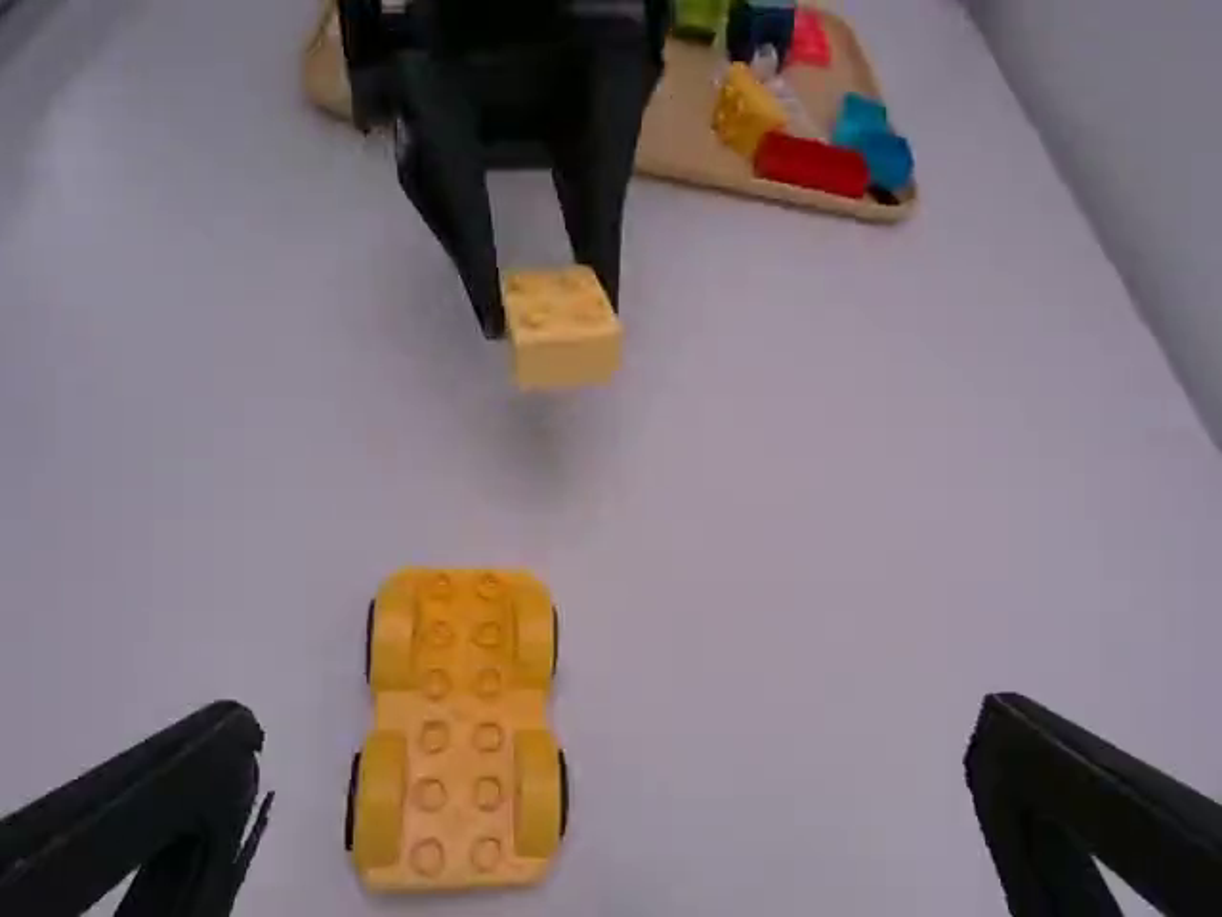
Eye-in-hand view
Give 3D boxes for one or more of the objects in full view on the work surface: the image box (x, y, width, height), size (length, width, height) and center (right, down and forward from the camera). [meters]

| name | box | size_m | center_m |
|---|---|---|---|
| yellow toy car base | [346, 567, 221, 323] | [0.092, 0.058, 0.032] | [-0.046, 0.080, 0.230] |

